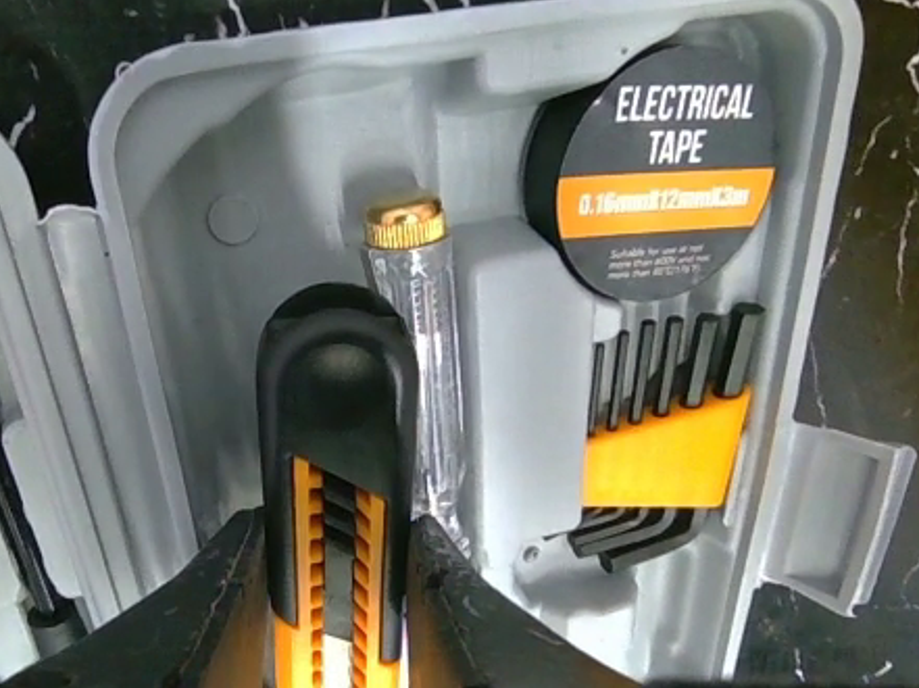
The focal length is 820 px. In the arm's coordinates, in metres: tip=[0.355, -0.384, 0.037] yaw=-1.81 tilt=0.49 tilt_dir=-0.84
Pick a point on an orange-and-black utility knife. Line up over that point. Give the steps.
Orange-and-black utility knife: at (338, 380)
Where the gripper would land: (334, 530)
Error right in the image ≈ -0.003 m
Error up in the image ≈ 0.035 m
Image right, in the arm's axes = (cos(yaw), sin(yaw)) = (cos(-1.81), sin(-1.81)) = (-0.237, -0.972)
Image up, in the arm's axes = (-sin(yaw), cos(yaw)) = (0.972, -0.237)
Move = error right × image right + error up × image up = -0.003 × (-0.237, -0.972) + 0.035 × (0.972, -0.237) = (0.035, -0.005) m
Goal = tip + move = (0.355, -0.384) + (0.035, -0.005) = (0.390, -0.389) m
Distance to move = √(0.035² + (-0.005)²) = 0.035 m
Lined up already (within 0.02 m)? 0.035 ≥ 0.02, so no
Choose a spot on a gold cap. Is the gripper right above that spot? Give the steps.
Gold cap: at (409, 219)
Where the gripper would land: (334, 530)
Error right in the image ≈ 0.012 m
Error up in the image ≈ 0.054 m
Image right, in the arm's axes = (cos(yaw), sin(yaw)) = (cos(-1.81), sin(-1.81)) = (-0.237, -0.972)
Image up, in the arm's axes = (-sin(yaw), cos(yaw)) = (0.972, -0.237)
Move = error right × image right + error up × image up = 0.012 × (-0.237, -0.972) + 0.054 × (0.972, -0.237) = (0.050, -0.024) m
Goal = tip + move = (0.355, -0.384) + (0.050, -0.024) = (0.405, -0.408) m
Distance to move = √(0.050² + (-0.024)²) = 0.055 m
Lined up (within 0.02 m)? 0.055 ≥ 0.02, so no
